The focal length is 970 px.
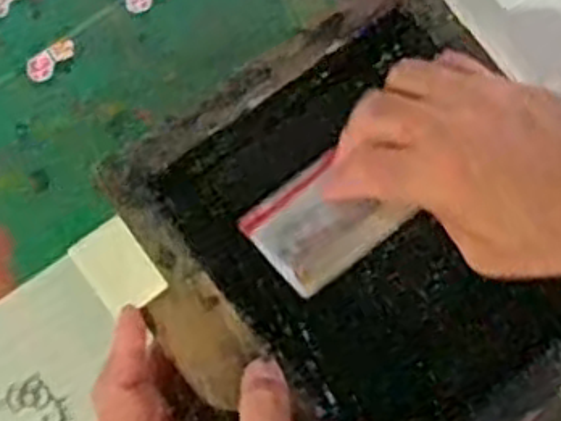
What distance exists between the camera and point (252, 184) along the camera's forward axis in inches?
22.50

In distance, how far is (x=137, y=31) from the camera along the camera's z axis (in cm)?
60.4

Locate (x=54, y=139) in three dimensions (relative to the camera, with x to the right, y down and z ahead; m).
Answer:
(-0.141, -0.044, 0.597)

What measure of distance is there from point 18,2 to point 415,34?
251mm

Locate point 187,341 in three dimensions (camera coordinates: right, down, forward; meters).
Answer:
(-0.048, 0.067, 0.506)

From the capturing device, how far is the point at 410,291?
565 millimetres

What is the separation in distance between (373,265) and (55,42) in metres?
0.241

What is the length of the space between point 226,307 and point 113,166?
0.106 metres

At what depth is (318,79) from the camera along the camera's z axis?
0.563 metres

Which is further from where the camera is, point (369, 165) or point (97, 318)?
point (97, 318)

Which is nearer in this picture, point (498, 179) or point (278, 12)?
point (498, 179)

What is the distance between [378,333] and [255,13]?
21.4cm

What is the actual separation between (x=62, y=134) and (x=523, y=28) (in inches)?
11.76

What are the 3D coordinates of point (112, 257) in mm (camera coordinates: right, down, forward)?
(-100, 27, 574)

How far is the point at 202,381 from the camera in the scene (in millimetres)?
504

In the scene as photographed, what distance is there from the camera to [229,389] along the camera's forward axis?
504 mm

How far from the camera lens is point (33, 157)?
1.956ft

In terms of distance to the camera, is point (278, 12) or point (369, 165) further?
point (278, 12)

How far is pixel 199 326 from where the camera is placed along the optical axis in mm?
508

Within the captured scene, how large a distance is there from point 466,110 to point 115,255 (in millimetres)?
231

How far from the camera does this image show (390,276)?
567mm
